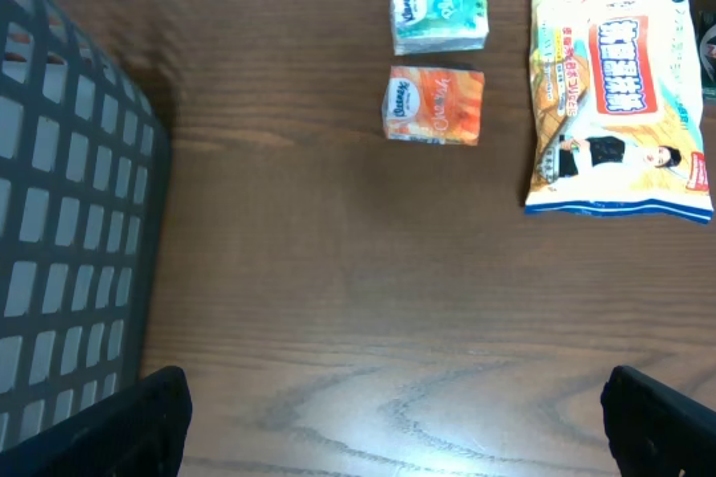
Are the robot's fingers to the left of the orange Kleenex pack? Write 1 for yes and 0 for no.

1

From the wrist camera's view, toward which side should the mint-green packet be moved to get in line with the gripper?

left

